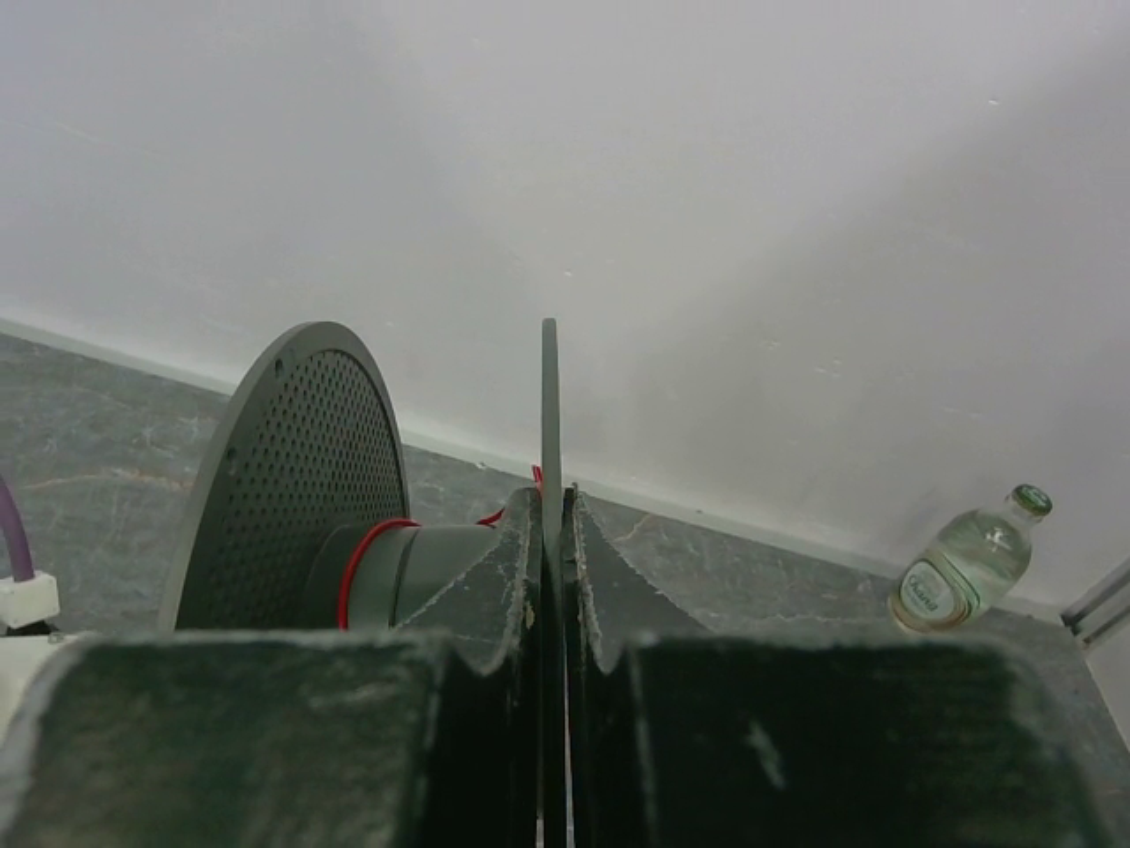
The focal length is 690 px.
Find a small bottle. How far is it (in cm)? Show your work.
Position in the image: (975, 560)
Edge pixels: (908, 628), (1043, 493)
Span in the image = sqrt((1043 - 908)^2 + (628 - 493)^2) = 191 px
Real span: about 16.1 cm
Depth = focal length * real span / span in the image = 690 * 16.1 / 191 = 58.2 cm
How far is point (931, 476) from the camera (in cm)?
62.1
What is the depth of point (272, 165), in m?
0.534
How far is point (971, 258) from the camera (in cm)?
49.5
